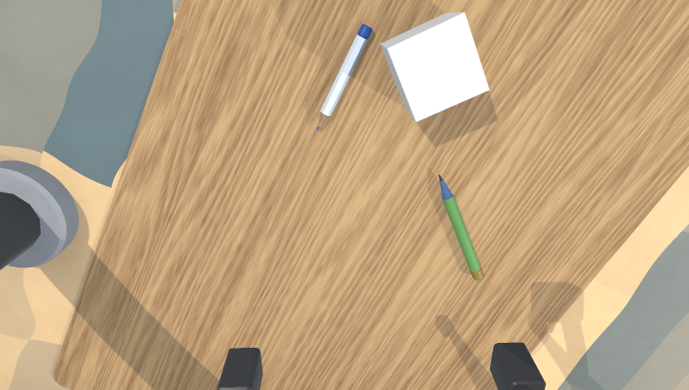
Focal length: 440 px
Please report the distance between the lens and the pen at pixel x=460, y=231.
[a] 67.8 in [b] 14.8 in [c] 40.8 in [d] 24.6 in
[b] 14.8 in

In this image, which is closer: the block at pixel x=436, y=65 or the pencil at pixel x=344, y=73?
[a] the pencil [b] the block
[b] the block

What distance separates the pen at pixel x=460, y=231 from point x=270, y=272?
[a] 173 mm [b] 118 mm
[a] 173 mm

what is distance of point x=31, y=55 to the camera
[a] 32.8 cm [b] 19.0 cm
[a] 32.8 cm

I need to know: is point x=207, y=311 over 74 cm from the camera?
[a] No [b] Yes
[a] No

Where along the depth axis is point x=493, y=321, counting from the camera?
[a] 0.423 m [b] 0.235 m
[a] 0.423 m

